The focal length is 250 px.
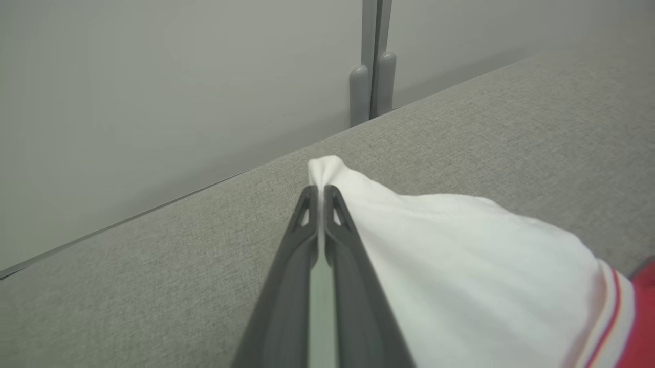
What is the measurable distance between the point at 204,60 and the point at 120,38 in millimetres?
100

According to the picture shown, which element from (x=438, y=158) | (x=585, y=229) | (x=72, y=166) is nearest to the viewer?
(x=585, y=229)

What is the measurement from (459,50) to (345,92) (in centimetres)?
26.2

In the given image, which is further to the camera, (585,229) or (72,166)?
(72,166)

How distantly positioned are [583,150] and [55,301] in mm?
405

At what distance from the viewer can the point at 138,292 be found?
0.531 feet

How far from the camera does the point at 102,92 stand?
0.338 m

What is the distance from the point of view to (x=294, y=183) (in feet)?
0.675

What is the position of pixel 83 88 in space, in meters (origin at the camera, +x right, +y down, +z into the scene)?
(-0.334, -0.122, 0.325)

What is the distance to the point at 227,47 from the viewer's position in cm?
35.1

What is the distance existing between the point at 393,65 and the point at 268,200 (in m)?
0.398

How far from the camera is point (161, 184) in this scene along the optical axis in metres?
0.497

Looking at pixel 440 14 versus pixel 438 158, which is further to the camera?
pixel 440 14

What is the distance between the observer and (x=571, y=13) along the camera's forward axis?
0.527 meters

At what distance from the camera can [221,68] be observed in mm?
370

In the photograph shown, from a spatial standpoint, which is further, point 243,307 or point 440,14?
point 440,14

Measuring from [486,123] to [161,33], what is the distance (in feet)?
1.284

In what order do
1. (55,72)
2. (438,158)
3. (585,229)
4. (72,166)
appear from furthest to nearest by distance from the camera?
(72,166), (55,72), (438,158), (585,229)

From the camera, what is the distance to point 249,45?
35.9cm

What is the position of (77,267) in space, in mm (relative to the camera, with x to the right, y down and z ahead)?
(-195, 71, 185)

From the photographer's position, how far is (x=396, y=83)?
1.688 feet

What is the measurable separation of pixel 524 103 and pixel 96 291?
0.383 meters

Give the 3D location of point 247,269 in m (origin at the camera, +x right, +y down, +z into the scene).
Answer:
(-0.052, 0.060, 0.161)
